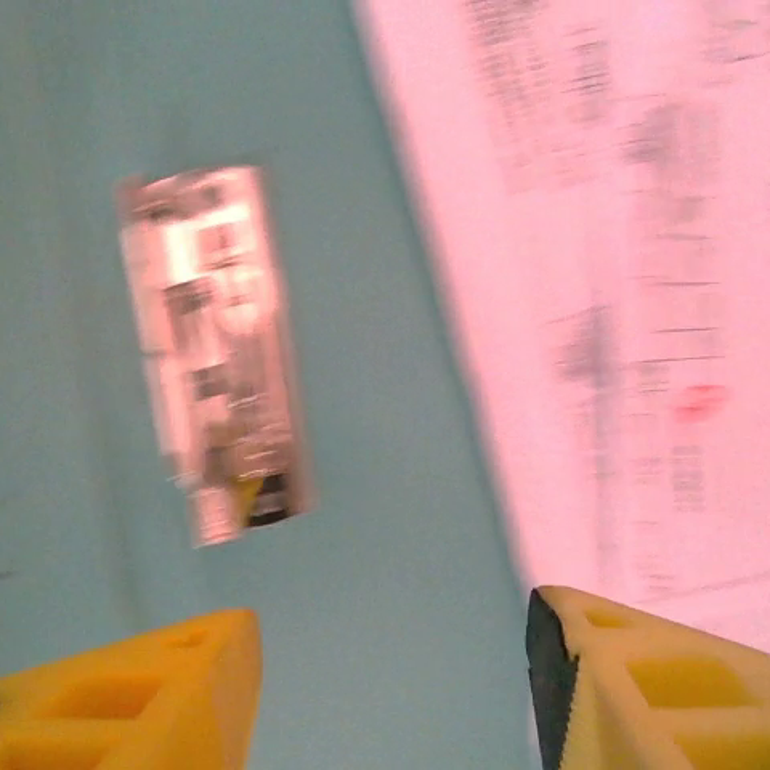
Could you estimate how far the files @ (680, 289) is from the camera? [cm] I'd say 21.1 cm.
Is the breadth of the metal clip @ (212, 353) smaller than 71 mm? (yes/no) yes
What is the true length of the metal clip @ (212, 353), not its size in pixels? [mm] Roughly 100 mm.
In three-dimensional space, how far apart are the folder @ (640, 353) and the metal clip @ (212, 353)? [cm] That's roughly 13.6 cm.
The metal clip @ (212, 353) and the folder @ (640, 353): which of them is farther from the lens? The folder, I'd say.
